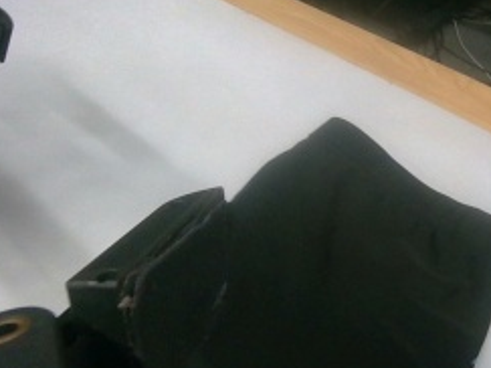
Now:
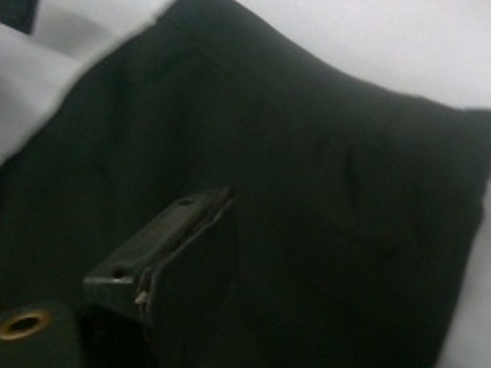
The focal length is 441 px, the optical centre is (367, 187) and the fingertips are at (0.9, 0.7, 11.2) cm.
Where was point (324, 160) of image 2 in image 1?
[417, 236]
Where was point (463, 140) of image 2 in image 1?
out of view
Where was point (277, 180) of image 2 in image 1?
[389, 245]
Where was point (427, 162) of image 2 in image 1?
[479, 244]
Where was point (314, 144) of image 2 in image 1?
[411, 226]
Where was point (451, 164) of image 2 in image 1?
out of view
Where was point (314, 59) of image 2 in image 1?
[411, 175]
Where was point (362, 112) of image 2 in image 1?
[442, 211]
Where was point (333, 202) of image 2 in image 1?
[422, 260]
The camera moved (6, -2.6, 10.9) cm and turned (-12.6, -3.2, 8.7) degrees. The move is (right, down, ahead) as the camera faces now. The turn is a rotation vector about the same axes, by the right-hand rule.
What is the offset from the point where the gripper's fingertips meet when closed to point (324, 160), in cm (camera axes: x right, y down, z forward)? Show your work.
In image 1: (417, 236)
Lens distortion: small
With the camera's turn undone = (417, 236) rotated by (12.6, 3.2, -8.7) degrees = (442, 129)
Shift in x = 442 − 324 = 118 px
Pixels from centre = 442 − 367 = 75 px
Depth = (focal length × move right − pixels from centre × move ahead) ÷ shift = (441 × 6 − 75 × 10.9) ÷ 118 = (2646 − 817.5) ÷ 118 = 1828.5 ÷ 118 = 15.5 cm
Right of the camera = (x − centre x) × depth ÷ focal length = (324 − 367) × 15.5 ÷ 441 = -1.5 cm
Down from the camera = (y − centre y) × depth ÷ focal length = (160 − 187) × 15.5 ÷ 441 = -0.9 cm
From the fingertips = (right, down, depth) − fingertips = (-1.5, -0.9, 15.5) − (0.9, 0.7, 11.2) = (-2.4, -1.6, 4.3) cm
Between the fingers? no
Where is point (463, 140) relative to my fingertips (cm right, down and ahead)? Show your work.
In image 1: out of view, so can't triangulate
Estimated depth ≈ 13.9 cm
Right of the camera = (x − centre x) × depth ÷ focal length = (463 − 367) × 13.9 ÷ 441 = 3.0 cm
Down from the camera = (y − centre y) × depth ÷ focal length = (140 − 187) × 13.9 ÷ 441 = -1.5 cm
From the fingertips = (right, down, depth) − fingertips = (3.0, -1.5, 13.9) − (0.9, 0.7, 11.2) = (2.1, -2.2, 2.7) cm
Between the fingers? no
